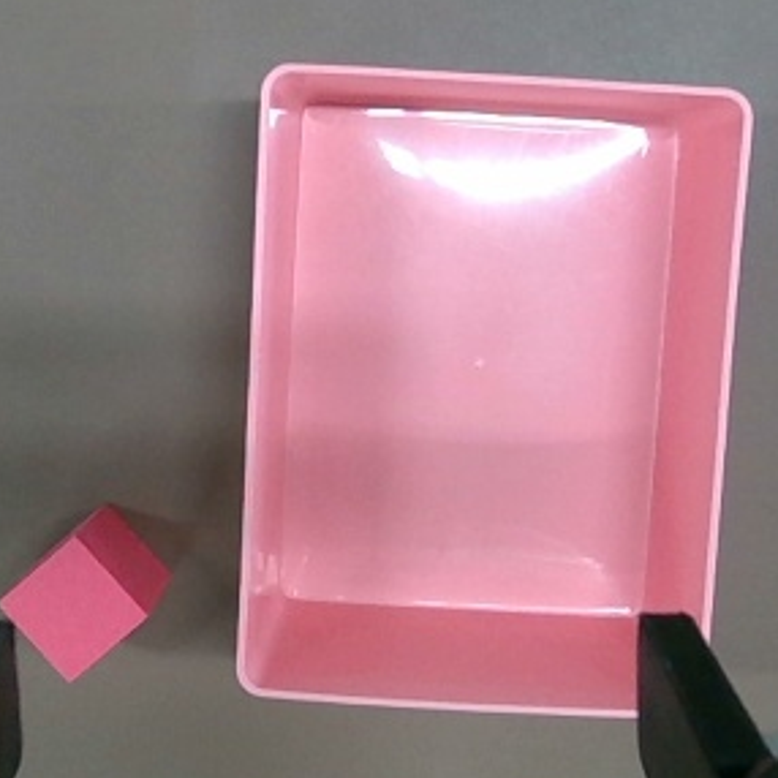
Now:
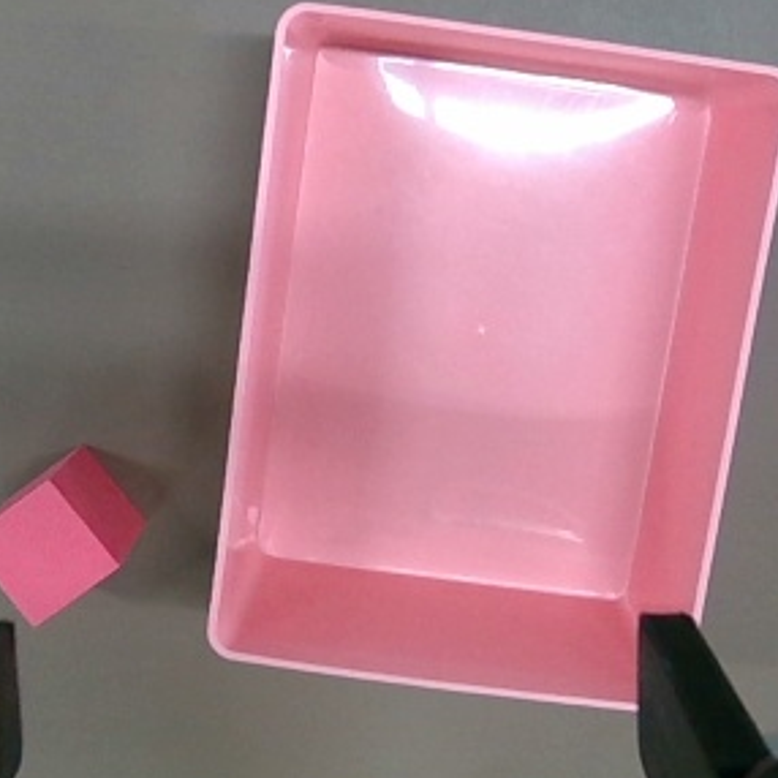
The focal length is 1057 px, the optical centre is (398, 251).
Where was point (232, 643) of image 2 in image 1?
[262, 681]
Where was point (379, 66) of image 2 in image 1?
[361, 120]
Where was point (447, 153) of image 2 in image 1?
[432, 197]
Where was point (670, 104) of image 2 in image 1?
[641, 136]
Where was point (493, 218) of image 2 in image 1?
[481, 255]
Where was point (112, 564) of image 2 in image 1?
[141, 615]
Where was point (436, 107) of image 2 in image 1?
[419, 155]
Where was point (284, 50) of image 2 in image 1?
[270, 111]
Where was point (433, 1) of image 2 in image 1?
[408, 56]
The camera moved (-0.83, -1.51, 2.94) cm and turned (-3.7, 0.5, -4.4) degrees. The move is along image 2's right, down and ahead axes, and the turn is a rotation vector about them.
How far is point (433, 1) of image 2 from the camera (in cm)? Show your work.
In image 1: (408, 56)
Lens distortion: small
Corrected for the turn = (408, 56) rotated by (3.7, -0.5, 4.4) degrees = (417, -14)
Parallax in x = 417 - 433 = -16 px
Pixels from centre = 417 - 398 = 19 px
Depth = (focal length × move right - pixels from centre × move ahead) / parallax = (1057 × (-0.83) - 19 × 2.94) / (-16) = (-877.31 - 55.86) / (-16) = -933.17 / (-16) = 58.3 cm
